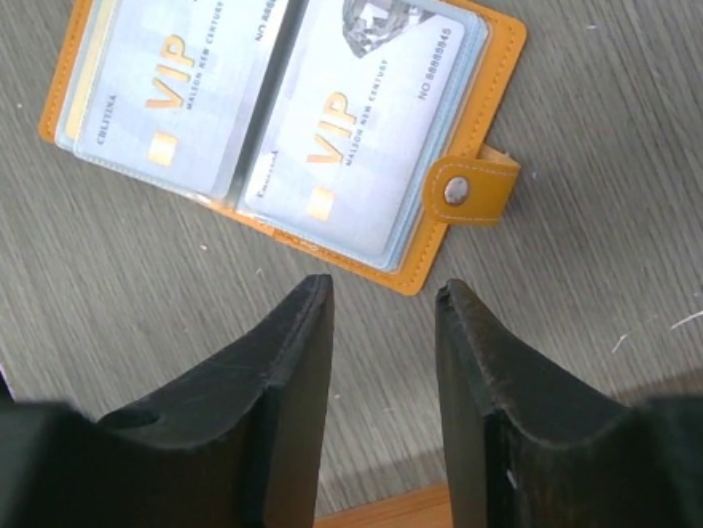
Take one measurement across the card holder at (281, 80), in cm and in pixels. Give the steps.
Real size ≈ 17.2 cm
Edge pixels: (73, 9), (516, 177)
Size in the image = √((516 − 73)² + (177 − 9)²) = 474 px
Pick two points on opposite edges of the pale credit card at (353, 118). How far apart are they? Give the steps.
Real size ≈ 5.4 cm
Edge pixels: (279, 92), (424, 144)
Size in the image = √((424 − 279)² + (144 − 92)²) = 154 px
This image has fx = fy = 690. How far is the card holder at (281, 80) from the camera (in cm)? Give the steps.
Depth = focal length × real size / size in the image = 690 × 17.2 / 474 = 25.0 cm
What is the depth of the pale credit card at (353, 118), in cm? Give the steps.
Depth = focal length × real size / size in the image = 690 × 5.4 / 154 = 24.2 cm
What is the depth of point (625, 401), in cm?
24.6
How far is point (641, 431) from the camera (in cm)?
3.6
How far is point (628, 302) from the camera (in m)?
0.241
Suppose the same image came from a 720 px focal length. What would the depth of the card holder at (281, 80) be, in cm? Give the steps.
Depth = focal length × real size / size in the image = 720 × 17.2 / 474 = 26.1 cm
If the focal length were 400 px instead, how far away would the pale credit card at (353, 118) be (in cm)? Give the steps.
Depth = focal length × real size / size in the image = 400 × 5.4 / 154 = 14.0 cm
